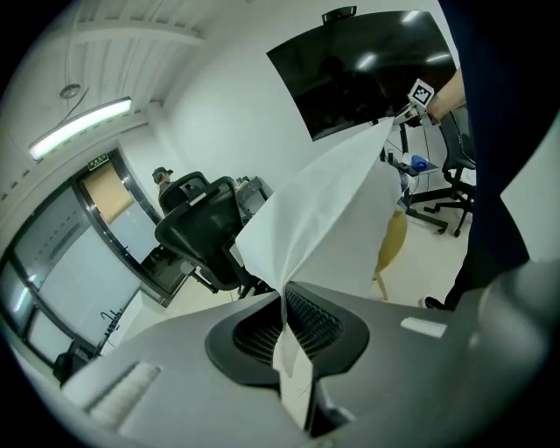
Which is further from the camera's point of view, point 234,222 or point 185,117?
point 185,117

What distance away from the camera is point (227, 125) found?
1322mm

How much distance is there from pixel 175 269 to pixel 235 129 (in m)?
3.05

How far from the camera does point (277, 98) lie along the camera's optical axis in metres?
1.01

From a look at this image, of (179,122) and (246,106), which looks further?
(179,122)

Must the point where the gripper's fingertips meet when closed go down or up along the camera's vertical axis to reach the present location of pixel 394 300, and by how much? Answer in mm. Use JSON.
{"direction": "down", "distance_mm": 489}

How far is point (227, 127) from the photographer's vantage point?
1338 mm

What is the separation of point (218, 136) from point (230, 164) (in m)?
0.42

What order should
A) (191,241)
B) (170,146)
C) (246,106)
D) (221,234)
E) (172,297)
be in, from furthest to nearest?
(172,297) > (170,146) > (246,106) > (221,234) > (191,241)

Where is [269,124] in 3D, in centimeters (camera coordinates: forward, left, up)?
(120.4, 13.1, 101.1)

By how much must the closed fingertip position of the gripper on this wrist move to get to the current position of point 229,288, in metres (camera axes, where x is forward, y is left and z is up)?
(0.723, 0.373, -0.425)

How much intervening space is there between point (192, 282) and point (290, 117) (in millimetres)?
2824

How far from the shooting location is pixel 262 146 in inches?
54.46

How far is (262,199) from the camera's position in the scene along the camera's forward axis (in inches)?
71.59

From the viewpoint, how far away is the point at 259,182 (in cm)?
167.8

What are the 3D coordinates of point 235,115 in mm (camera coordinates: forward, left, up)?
(1222, 520, 1194)

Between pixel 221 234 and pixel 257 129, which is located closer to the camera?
pixel 221 234

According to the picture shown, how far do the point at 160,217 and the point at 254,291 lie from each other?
210.7 centimetres

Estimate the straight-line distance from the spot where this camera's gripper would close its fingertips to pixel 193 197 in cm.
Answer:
62.9

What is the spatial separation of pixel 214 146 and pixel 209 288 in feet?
5.65

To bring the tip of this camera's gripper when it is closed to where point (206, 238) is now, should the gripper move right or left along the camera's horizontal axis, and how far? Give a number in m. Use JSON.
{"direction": "left", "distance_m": 0.436}

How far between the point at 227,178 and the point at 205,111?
1.42 metres

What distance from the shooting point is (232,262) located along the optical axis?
2.573ft

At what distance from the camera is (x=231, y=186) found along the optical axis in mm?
769

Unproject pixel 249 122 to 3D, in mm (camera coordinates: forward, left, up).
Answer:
(1244, 351, 1084)

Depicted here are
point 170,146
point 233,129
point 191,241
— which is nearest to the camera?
point 191,241

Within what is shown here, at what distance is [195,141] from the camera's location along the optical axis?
1577 millimetres
